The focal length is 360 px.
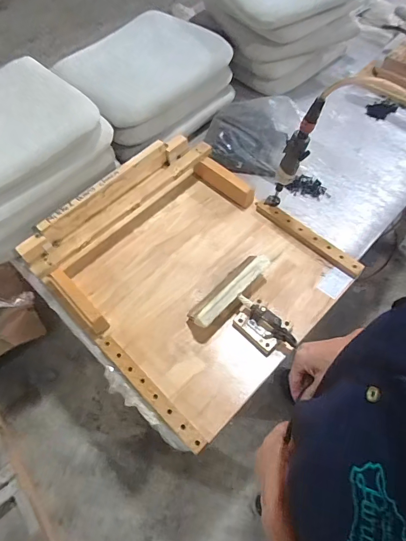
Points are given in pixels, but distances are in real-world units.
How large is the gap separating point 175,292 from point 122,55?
701 millimetres

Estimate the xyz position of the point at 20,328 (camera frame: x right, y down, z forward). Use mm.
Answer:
(-766, 244, 1529)

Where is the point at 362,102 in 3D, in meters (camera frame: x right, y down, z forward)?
(0.484, -0.510, 1.105)

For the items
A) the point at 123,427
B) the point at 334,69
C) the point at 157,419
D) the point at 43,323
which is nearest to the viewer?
the point at 157,419

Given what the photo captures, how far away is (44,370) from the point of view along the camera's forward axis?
4.964ft

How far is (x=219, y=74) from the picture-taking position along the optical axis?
1.124m

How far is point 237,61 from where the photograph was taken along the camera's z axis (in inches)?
43.12

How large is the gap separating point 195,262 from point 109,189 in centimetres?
29.9

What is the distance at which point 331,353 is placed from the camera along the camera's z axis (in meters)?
0.545

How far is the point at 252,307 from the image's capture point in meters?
0.769

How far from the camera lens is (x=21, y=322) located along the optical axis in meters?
1.538

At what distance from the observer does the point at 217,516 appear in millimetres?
1245

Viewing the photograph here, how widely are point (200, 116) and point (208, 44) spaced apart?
0.197 meters

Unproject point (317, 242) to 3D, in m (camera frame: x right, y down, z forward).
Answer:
(0.272, -0.067, 0.867)

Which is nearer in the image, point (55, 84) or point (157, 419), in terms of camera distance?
point (157, 419)

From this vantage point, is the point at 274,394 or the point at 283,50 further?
the point at 274,394

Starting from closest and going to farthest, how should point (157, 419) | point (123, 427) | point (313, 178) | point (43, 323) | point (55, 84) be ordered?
point (157, 419), point (55, 84), point (313, 178), point (123, 427), point (43, 323)

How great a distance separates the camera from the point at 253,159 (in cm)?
100.4

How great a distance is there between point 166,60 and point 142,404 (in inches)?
37.15

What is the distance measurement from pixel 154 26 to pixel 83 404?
4.412 feet

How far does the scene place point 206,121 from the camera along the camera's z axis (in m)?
1.092

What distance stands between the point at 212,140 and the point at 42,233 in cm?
51.5
